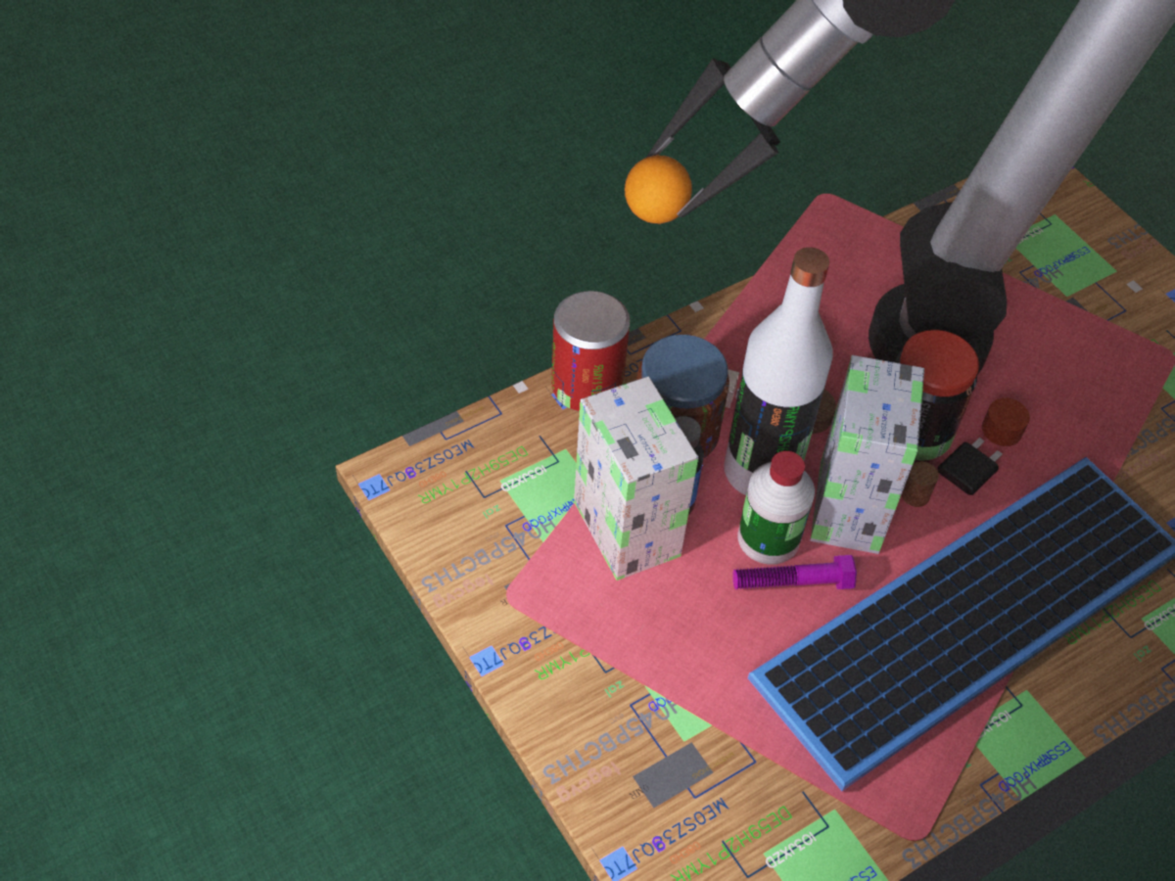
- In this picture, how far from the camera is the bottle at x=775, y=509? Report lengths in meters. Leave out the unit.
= 1.35
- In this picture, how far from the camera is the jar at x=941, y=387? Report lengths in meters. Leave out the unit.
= 1.40
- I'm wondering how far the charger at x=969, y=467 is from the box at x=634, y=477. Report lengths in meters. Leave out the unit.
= 0.40
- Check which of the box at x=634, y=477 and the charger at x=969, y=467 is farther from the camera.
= charger
